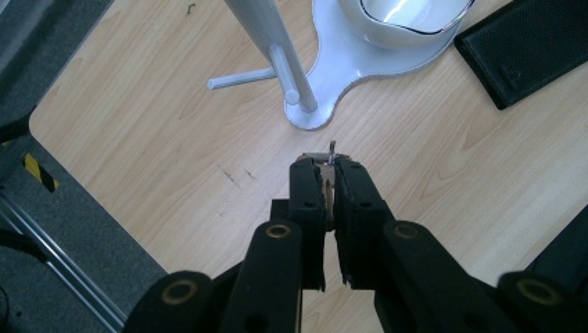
<question>how far is pixel (111, 100) from pixel (121, 144) in real life
[cm] A rough figure will do. Just the number.</question>
<answer>6</answer>
<question>how far is pixel (303, 147) from pixel (426, 115) in real life
[cm] A rough figure will do. Just the number.</question>
<answer>14</answer>
<question>how far is pixel (384, 222) from pixel (515, 201) in real life
[cm] A rough figure will do. Just the number.</question>
<answer>32</answer>
